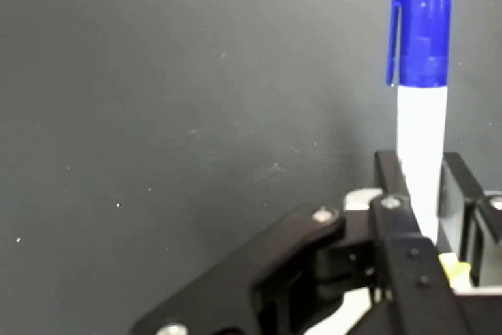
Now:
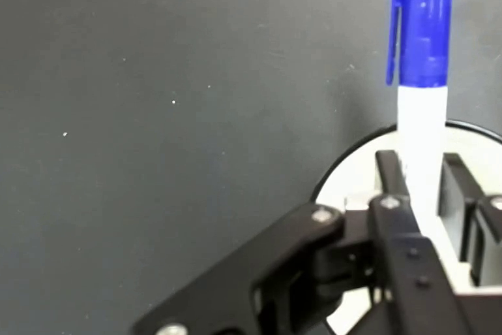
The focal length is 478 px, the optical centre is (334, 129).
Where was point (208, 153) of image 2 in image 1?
[156, 249]
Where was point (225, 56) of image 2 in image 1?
[164, 160]
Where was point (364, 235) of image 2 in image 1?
on the gripper
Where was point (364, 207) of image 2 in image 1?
on the gripper
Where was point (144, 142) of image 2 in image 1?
[95, 242]
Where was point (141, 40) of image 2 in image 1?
[86, 149]
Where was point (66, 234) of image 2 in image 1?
[29, 331]
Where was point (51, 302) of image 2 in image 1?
out of view
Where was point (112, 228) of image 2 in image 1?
[72, 323]
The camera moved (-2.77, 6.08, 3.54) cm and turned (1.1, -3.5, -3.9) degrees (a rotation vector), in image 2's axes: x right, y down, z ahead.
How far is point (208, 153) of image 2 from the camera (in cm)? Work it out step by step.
Same point in image 1: (156, 249)
Lens distortion: small
Corrected for the turn = (156, 249) rotated by (-1.1, 3.5, 3.9) degrees = (180, 245)
Parallax in y = 245 - 153 = 92 px
Pixels from centre = 245 - 129 = 116 px
Depth = (focal length × move down - pixels from centre × move ahead) / parallax = (478 × 6.08 - 116 × 3.54) / 92 = (2906.24 - 410.64) / 92 = 2495.6 / 92 = 27.1 cm
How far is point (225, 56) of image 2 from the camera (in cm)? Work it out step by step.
Same point in image 1: (164, 160)
Lens distortion: small
Corrected for the turn = (164, 160) rotated by (-1.1, 3.5, 3.9) degrees = (194, 158)
Parallax in y = 158 - 56 = 102 px
Pixels from centre = 158 - 129 = 29 px
Depth = (focal length × move down - pixels from centre × move ahead) / parallax = (478 × 6.08 - 29 × 3.54) / 102 = (2906.24 - 102.66) / 102 = 2803.58 / 102 = 27.5 cm
